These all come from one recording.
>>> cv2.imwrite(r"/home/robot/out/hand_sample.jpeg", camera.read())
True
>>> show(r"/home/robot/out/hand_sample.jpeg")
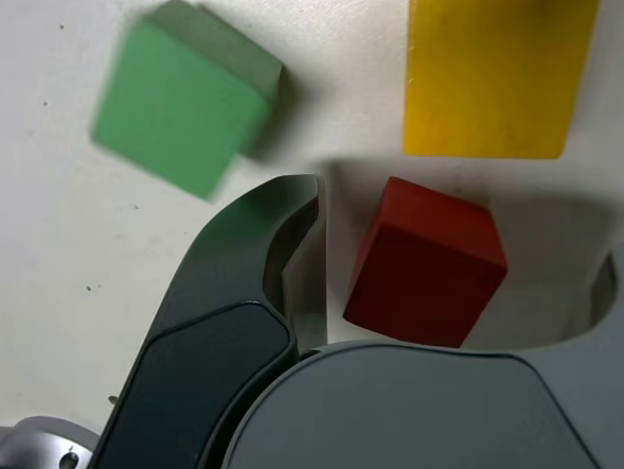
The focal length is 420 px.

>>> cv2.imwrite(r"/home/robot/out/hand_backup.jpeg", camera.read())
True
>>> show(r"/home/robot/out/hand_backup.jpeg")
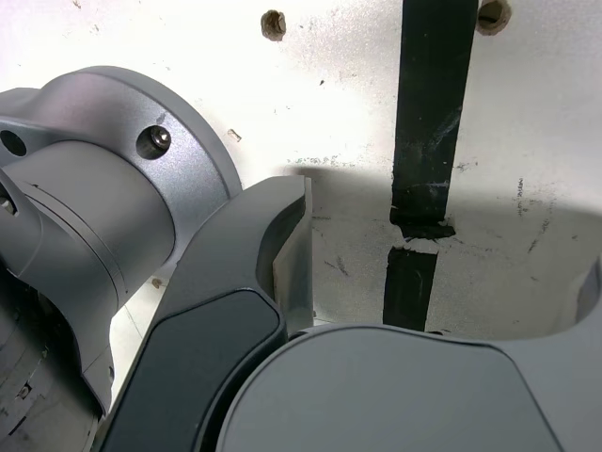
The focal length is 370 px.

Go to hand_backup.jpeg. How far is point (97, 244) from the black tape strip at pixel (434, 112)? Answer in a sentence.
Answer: That's roughly 4.7 inches.
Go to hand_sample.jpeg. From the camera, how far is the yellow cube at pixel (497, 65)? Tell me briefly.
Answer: Roughly 4.2 inches from the viewpoint.
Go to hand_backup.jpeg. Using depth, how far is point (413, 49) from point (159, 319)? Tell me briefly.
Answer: Around 3.8 inches, point to point.
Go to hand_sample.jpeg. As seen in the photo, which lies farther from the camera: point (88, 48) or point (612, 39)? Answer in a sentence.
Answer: Point (88, 48) is further away.
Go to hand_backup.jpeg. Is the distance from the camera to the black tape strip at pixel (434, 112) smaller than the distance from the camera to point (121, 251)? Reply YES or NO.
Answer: YES
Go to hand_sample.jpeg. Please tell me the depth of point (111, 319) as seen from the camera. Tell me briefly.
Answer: Maybe 8.9 inches.
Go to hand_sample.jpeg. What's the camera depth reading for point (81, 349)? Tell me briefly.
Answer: Close to 9.7 inches.
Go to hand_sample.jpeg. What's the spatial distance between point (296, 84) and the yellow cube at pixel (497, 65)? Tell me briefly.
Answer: Close to 2.6 inches.
